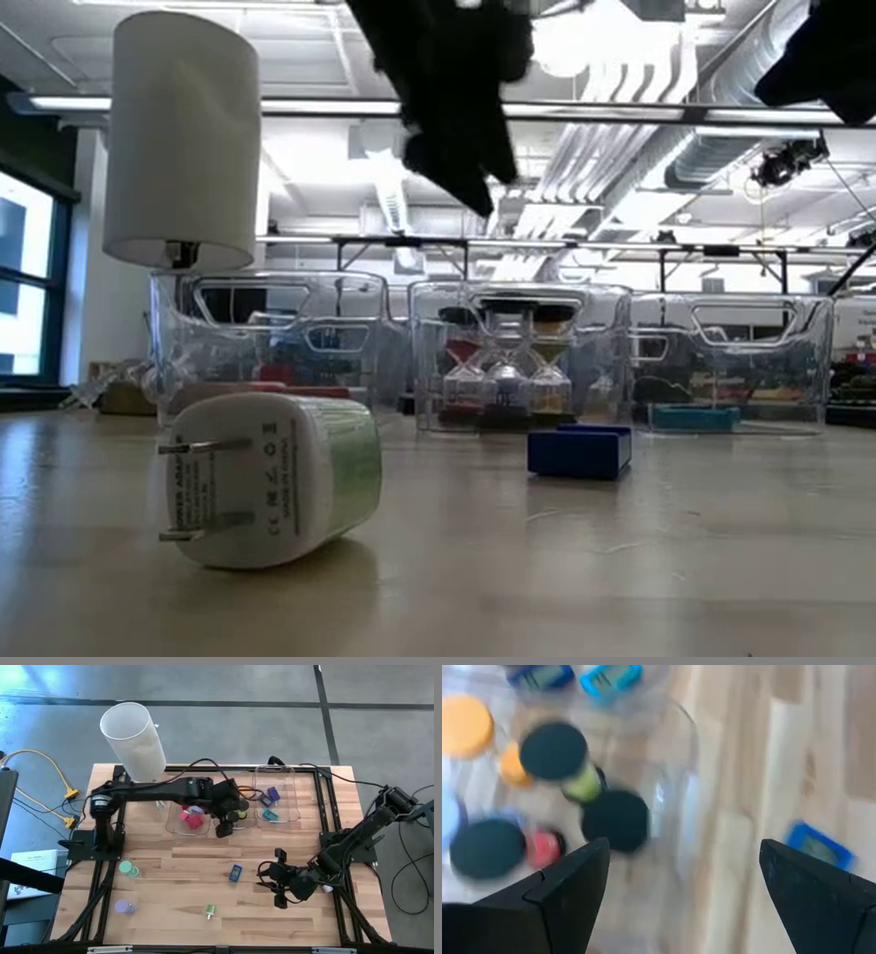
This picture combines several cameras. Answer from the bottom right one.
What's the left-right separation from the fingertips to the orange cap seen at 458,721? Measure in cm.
left 14.9
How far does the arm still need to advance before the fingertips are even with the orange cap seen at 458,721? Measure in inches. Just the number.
3.6
